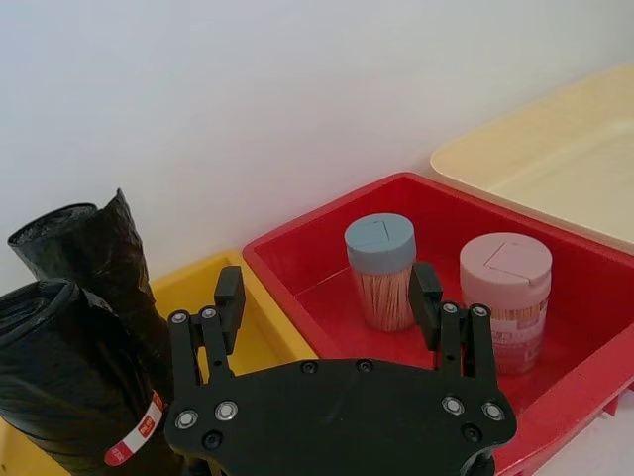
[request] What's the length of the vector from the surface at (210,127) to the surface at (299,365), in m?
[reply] Close to 0.245 m.
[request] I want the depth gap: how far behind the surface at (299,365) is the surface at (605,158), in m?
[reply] by 0.355 m
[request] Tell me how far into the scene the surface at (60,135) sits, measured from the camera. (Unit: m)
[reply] Looks like 0.268 m.
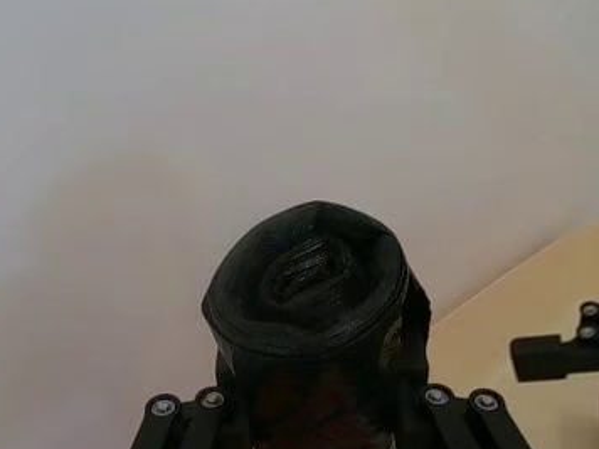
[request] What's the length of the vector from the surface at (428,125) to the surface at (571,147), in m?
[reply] Close to 0.178 m.
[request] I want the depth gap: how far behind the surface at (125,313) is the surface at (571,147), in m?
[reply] by 0.218 m
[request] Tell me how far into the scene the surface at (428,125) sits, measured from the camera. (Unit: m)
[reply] Looks like 0.360 m.
